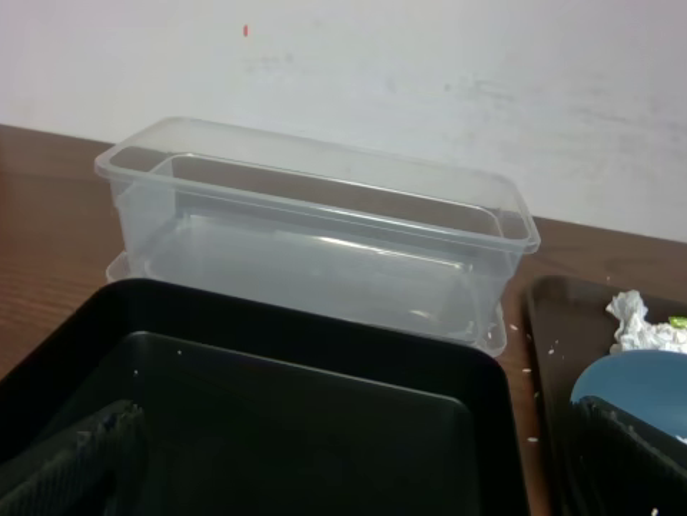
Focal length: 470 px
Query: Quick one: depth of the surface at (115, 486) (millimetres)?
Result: roughly 84 millimetres
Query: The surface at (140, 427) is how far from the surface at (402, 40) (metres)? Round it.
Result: roughly 0.52 metres
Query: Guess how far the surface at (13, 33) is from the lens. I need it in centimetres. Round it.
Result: roughly 55 centimetres
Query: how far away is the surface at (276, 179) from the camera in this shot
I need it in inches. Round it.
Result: roughly 17 inches
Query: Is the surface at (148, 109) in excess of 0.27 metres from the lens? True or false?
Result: true
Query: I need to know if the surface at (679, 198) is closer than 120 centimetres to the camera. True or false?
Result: true
